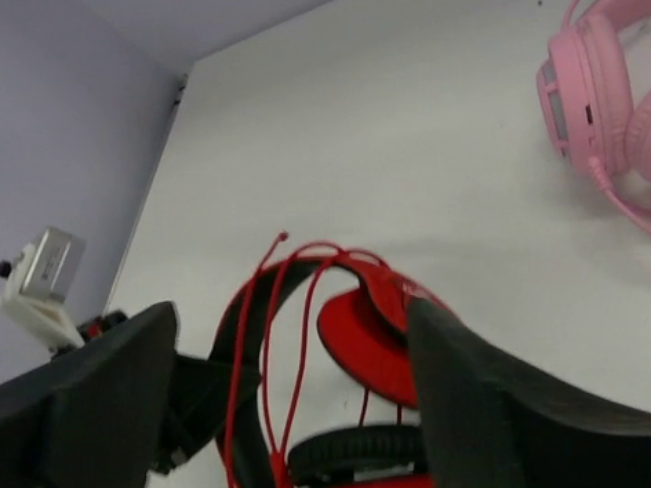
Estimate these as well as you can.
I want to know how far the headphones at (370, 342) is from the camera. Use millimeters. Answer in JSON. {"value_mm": 260}
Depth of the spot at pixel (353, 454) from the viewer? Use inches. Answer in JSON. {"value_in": 10.1}
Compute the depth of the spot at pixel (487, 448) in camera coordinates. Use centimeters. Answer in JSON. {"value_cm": 8.3}
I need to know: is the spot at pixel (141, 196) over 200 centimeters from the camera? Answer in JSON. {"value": false}
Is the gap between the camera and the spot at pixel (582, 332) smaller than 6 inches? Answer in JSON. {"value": false}
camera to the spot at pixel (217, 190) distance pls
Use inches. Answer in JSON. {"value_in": 27.2}
